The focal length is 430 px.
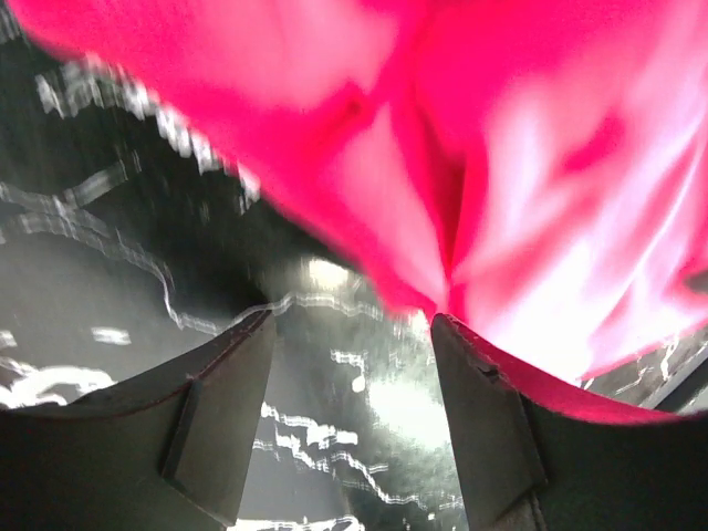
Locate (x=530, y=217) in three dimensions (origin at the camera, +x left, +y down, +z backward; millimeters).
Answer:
(-58, -17, -143)

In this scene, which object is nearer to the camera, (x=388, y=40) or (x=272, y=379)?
(x=388, y=40)

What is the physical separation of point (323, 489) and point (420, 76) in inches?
7.44

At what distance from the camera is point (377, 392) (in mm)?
188

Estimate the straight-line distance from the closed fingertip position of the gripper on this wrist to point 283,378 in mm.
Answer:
40

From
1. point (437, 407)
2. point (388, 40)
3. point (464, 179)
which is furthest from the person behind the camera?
point (437, 407)

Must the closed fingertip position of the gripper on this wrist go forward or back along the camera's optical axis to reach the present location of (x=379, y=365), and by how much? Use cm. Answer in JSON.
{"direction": "forward", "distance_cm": 3.1}

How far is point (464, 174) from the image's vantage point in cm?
13.1

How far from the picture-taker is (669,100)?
0.135 meters

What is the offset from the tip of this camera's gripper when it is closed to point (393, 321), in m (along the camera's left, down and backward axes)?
(-0.017, 0.001, -0.022)

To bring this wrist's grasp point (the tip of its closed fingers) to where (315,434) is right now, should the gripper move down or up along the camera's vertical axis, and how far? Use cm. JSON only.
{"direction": "down", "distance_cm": 5.3}

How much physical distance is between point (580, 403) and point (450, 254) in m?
0.077

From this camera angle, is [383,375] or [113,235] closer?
[113,235]

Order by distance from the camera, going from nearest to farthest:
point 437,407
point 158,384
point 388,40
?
point 158,384 < point 388,40 < point 437,407

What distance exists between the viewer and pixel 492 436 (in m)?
0.089

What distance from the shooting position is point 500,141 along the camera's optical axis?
125mm

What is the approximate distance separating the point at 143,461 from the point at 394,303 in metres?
0.111

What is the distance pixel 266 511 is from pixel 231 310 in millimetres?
119

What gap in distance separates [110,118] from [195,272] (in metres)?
0.049

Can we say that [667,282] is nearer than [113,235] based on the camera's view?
No

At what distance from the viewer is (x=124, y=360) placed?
14.3 cm

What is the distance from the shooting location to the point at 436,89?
11.6cm

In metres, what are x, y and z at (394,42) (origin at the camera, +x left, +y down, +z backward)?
(-0.010, -0.058, -0.110)

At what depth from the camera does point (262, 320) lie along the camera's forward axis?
140mm

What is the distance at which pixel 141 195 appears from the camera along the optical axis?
0.119 metres

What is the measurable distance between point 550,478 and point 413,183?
0.293ft

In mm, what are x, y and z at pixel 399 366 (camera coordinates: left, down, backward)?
(-19, 42, -184)
